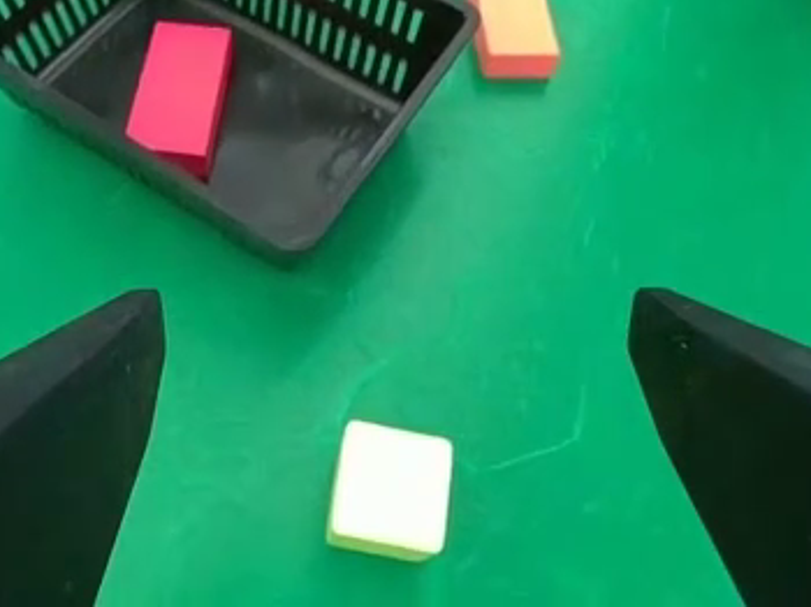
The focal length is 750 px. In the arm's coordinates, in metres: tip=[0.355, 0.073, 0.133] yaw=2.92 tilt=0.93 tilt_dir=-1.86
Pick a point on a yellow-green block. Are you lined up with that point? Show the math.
Yellow-green block: at (392, 490)
Going straight down, the gripper lands at: (335, 492)
Error right in the picture: about 0.015 m
Error up in the picture: about 0.000 m
Picture right, in the arm's axes = (cos(yaw), sin(yaw)) = (cos(2.92), sin(2.92)) = (-0.976, 0.220)
Picture up, in the arm's axes = (-sin(yaw), cos(yaw)) = (-0.220, -0.976)
Move = error right * picture right + error up * picture up = 0.015 * (-0.976, 0.220) + 0.000 * (-0.220, -0.976) = (-0.015, 0.003) m
Goal = tip + move = (0.355, 0.073) + (-0.015, 0.003) = (0.340, 0.076) m
Length of the move = sqrt((-0.015)^2 + 0.003^2) = 0.015 m
Lined up (within 0.02 m)? 0.015 < 0.02, so yes
